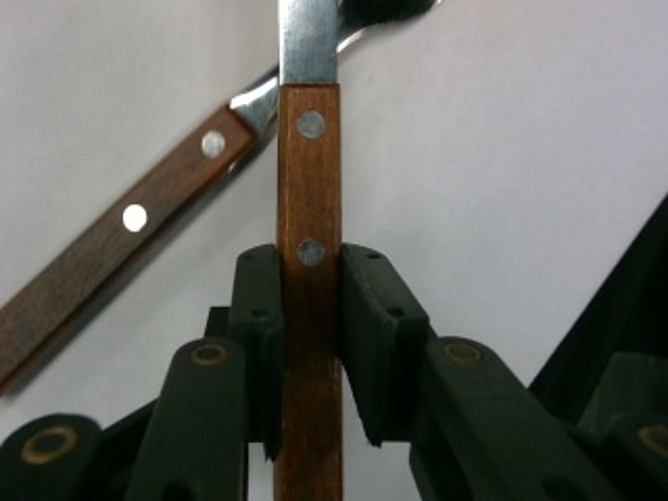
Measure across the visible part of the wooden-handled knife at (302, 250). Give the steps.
True span ~ 1.2 cm
Opposite edges: (279, 250), (340, 250)
Span in the image = 340 - 279 = 61 px
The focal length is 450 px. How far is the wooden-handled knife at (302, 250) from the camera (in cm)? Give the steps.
Depth = focal length * true span / span in the image = 450 * 1.2 / 61 = 8.9 cm
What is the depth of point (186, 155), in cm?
11.6
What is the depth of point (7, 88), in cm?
12.0
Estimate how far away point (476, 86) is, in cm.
12.7
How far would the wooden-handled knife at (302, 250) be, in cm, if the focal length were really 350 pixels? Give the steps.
Depth = focal length * true span / span in the image = 350 * 1.2 / 61 = 6.9 cm
